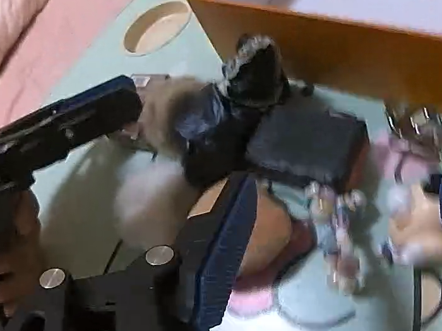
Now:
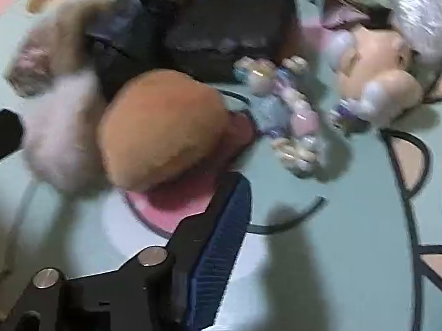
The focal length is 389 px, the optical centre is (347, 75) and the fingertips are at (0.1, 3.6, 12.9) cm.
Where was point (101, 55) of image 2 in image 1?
[188, 153]
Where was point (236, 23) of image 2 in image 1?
[308, 153]
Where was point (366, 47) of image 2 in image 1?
[417, 209]
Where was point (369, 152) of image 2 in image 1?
[401, 283]
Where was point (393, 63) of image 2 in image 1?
[433, 228]
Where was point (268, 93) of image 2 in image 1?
[325, 223]
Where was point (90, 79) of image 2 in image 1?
[177, 170]
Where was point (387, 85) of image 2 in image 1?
[426, 249]
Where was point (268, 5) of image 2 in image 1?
[340, 135]
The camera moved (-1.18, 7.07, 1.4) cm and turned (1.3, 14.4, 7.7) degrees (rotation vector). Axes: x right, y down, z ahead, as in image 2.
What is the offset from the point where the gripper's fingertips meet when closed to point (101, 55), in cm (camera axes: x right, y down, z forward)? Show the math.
In image 1: (188, 153)
Lens distortion: too large to triangulate
Estimated depth ≈ 15.8 cm
Right of the camera ≈ -11.7 cm
Down from the camera ≈ -1.0 cm
From the fingertips = (right, down, depth) − fingertips = (-11.7, -1.0, 15.8) − (0.1, 3.6, 12.9) = (-11.8, -4.6, 2.9) cm
Would closing now pinch that exact spot? no
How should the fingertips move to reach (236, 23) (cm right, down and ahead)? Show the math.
In image 1: (308, 153)
Lens distortion: small
Corrected for the turn = (308, 153) rotated by (-1.3, -14.4, -7.7) degrees = (217, 179)
Parallax in y = 179 − 23 = 156 px
Pixels from centre = 179 − 75 = 104 px
Depth = (focal length × move down − pixels from centre × move ahead) / parallax = (389 × 7.07 − 104 × 1.4) / 156 = (2750.23 − 145.6) / 156 = 2604.63 / 156 = 16.7 cm
Right of the camera ≈ -4.9 cm
Down from the camera ≈ -2.3 cm
From the fingertips = (right, down, depth) − fingertips = (-4.9, -2.3, 16.7) − (0.1, 3.6, 12.9) = (-5.0, -5.9, 3.8) cm
Would closing now pinch that exact spot? no
